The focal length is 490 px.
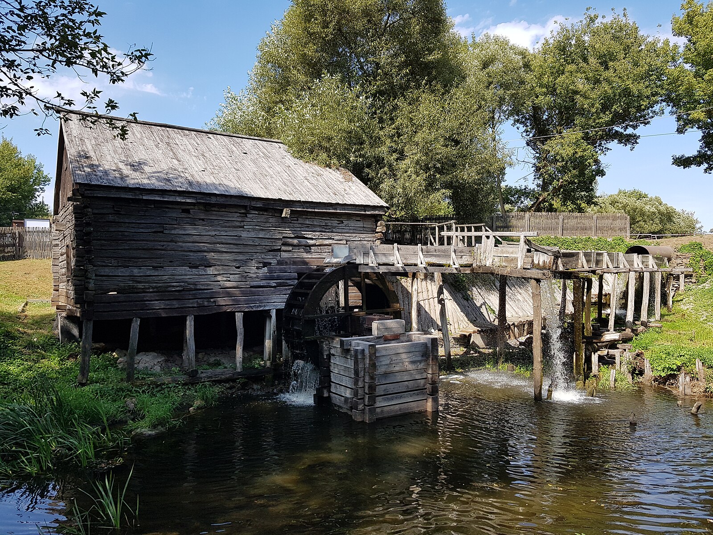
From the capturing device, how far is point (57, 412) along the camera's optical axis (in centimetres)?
852

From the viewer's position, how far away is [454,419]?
1078 cm

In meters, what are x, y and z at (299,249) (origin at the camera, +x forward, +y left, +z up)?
(14.98, 1.75, 0.55)

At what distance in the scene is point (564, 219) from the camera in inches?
1029

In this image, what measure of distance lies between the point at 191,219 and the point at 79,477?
720 cm

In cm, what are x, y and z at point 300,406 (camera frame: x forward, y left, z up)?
(1181, 136, -335)

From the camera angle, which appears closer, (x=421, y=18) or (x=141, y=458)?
(x=141, y=458)

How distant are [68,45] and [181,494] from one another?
23.6 feet

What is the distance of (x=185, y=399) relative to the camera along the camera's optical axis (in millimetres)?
11805

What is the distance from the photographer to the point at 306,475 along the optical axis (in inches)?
306

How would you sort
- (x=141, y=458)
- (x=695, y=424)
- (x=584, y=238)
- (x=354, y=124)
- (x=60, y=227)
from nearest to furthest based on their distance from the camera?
(x=141, y=458)
(x=695, y=424)
(x=60, y=227)
(x=354, y=124)
(x=584, y=238)

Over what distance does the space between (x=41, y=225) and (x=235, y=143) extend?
714 inches

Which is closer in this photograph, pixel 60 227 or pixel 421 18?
pixel 60 227

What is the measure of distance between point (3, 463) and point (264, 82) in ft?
74.4

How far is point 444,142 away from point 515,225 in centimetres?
890

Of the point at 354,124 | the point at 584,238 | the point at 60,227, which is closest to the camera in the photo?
the point at 60,227

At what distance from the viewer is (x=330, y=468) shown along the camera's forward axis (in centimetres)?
809

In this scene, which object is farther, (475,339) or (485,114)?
(485,114)

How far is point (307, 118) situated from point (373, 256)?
8.92 m

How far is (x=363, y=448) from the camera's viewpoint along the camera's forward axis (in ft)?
29.7

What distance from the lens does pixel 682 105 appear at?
25.3 m

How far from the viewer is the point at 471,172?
20.8 metres

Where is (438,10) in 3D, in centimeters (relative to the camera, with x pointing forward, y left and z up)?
(2266, -379, 1188)
